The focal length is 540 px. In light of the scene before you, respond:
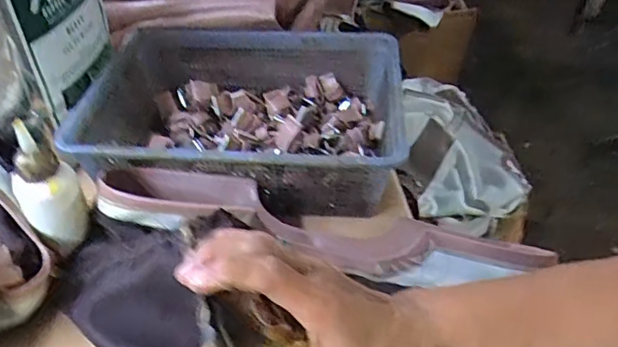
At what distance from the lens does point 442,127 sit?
4.001 feet

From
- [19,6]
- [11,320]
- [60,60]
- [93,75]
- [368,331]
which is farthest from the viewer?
[93,75]

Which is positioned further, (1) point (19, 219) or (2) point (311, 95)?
(2) point (311, 95)

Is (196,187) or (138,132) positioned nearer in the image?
(196,187)

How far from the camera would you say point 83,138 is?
51.4 cm

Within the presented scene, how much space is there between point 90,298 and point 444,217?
74.9cm

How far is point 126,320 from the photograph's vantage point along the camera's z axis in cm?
39.6

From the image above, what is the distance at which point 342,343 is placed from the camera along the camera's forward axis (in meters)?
0.277

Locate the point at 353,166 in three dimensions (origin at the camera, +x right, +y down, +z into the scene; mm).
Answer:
(37, -6, 446)

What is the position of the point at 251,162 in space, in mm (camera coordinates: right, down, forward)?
(-49, -9, 452)

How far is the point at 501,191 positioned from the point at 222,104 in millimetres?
697

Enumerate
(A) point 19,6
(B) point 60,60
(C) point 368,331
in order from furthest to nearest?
1. (B) point 60,60
2. (A) point 19,6
3. (C) point 368,331

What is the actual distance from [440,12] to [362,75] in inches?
50.03

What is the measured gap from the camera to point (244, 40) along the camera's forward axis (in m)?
0.615

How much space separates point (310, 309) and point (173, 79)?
44.6 centimetres

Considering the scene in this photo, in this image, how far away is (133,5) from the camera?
2.068 ft

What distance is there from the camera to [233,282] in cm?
25.6

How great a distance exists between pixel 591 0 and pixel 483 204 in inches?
63.27

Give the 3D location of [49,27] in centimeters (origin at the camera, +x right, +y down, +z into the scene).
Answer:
(-24.0, -13.5, 49.7)

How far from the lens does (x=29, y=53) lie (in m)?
0.485

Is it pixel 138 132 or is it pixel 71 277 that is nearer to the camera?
pixel 71 277

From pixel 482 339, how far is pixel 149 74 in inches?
19.22

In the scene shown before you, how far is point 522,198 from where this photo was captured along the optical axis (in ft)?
3.594
